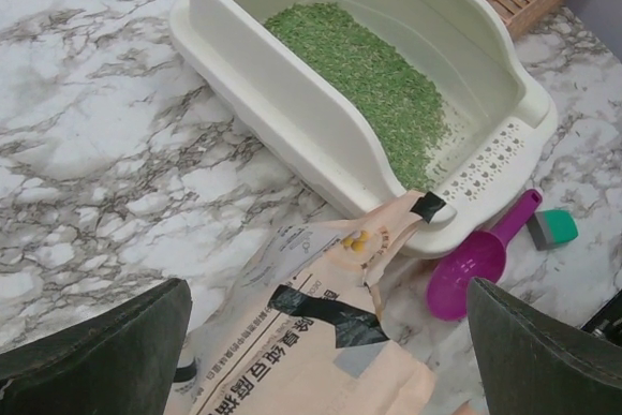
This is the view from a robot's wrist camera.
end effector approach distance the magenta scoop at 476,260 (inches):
8.4
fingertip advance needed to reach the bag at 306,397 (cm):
1.5
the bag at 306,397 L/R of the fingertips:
left
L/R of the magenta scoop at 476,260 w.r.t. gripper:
right
